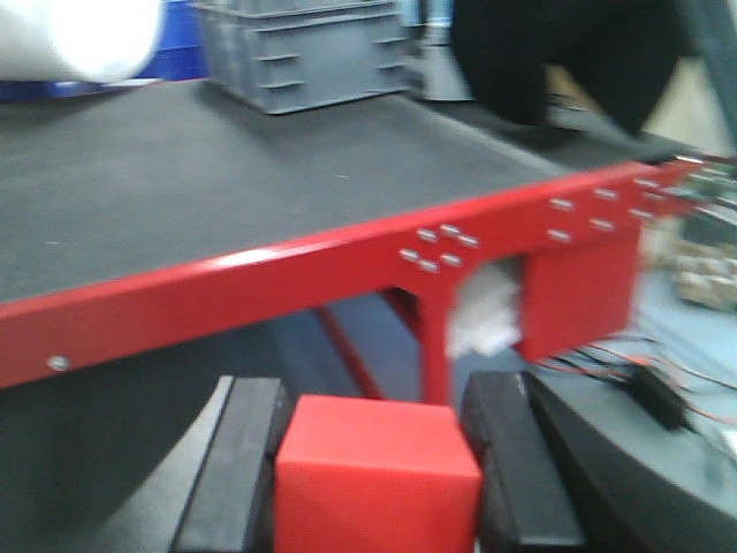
Prompt: what depth is the magnetic block seen at 378,472 at
(Unit: centimetres)
Response: 9.4

Prompt: Is the spot at 294,48 or is the worktop seen at 173,173 the farther one from the camera?
Response: spot at 294,48

Prompt: Looking at this photo, would you say the spot at 151,81 is nearer to the camera than the spot at 298,251? (Y/N)
Response: N.

Prompt: Tell me whether the spot at 530,198 is closer to the camera than the spot at 708,407. (Y/N)
Response: Y.

Prompt: Give me the range from the camera to the spot at 306,302. (Unit: centimetres)
Response: 81.1

Prompt: How far is the spot at 312,61 from where the picture was taken (centimetres)?
Response: 135.5

Prompt: How long would a straight line from the magnetic block seen at 378,472 to the spot at 151,81 be (centimetres)?
Response: 204.4

Prompt: Straight-line distance, the spot at 306,302 to the spot at 312,61 (centimetres)?
Response: 75.8

